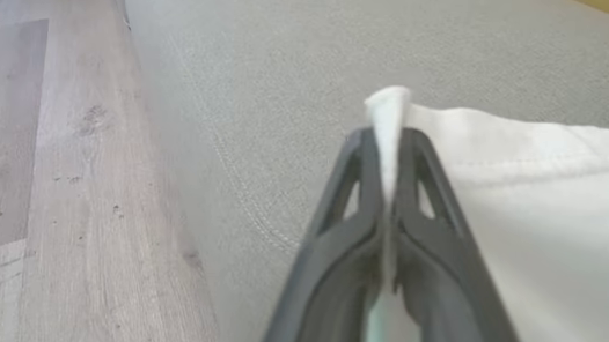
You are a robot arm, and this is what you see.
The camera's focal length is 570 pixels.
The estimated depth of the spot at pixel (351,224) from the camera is 0.08 metres.
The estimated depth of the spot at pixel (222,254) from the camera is 0.51 metres.
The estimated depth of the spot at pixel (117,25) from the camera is 1.83 metres.
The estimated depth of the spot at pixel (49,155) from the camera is 1.23 metres.
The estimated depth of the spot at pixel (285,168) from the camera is 0.48 metres.
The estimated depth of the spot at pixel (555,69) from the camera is 0.53 metres.
